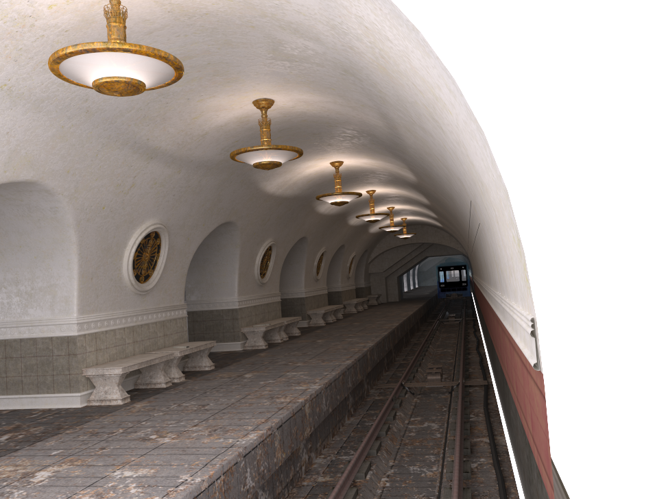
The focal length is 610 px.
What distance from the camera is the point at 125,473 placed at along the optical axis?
508 centimetres

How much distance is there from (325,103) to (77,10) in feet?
12.2

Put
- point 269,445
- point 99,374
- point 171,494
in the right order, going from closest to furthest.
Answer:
point 171,494
point 269,445
point 99,374

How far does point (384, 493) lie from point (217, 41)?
18.2ft

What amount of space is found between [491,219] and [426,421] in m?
6.87

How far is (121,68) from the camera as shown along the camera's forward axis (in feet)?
14.9

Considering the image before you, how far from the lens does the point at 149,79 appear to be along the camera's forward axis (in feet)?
15.7

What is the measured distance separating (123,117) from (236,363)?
19.2 ft

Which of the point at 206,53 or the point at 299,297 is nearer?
the point at 206,53

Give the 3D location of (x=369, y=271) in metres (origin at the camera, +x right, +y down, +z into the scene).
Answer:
(1.99, 1.22, 33.23)

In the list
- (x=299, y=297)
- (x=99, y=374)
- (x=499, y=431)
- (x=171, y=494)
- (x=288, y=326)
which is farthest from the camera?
(x=299, y=297)

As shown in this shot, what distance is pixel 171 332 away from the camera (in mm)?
10977

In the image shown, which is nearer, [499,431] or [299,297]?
[499,431]

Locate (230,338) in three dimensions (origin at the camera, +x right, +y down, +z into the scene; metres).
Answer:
(-2.40, 2.09, 14.23)

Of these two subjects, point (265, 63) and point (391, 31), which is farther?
point (265, 63)

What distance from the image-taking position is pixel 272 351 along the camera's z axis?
13.3 meters

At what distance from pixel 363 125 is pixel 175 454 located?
5469 millimetres

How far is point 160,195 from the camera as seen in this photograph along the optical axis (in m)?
9.62

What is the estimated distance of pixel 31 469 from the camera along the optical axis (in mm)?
5403

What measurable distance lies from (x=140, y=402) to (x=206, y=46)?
482cm

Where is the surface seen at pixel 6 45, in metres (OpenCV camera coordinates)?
(-2.83, -1.77, 5.27)

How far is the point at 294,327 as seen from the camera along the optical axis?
17.0 m

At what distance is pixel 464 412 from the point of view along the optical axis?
10.5 m
